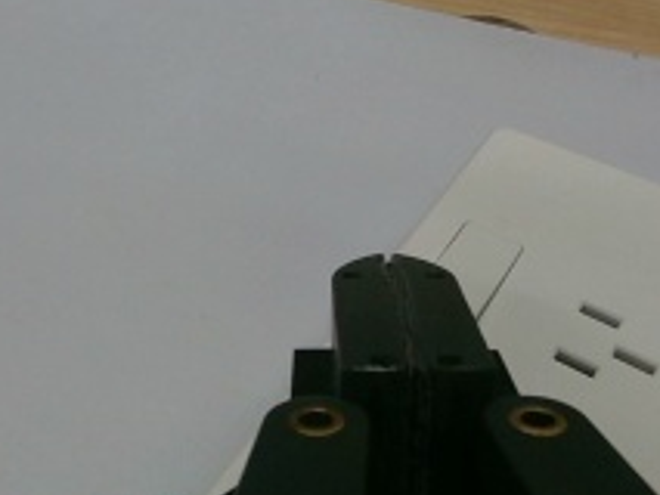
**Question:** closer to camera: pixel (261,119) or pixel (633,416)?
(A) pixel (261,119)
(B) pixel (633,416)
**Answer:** (B) pixel (633,416)

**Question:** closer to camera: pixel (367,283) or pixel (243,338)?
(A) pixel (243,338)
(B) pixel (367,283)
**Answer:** (B) pixel (367,283)

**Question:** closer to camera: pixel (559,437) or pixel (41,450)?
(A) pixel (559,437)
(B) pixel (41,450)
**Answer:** (A) pixel (559,437)

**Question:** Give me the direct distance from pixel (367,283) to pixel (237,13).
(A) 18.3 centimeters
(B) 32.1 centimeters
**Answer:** (A) 18.3 centimeters

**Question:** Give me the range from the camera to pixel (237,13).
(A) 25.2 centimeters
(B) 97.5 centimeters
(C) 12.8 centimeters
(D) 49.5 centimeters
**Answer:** (A) 25.2 centimeters

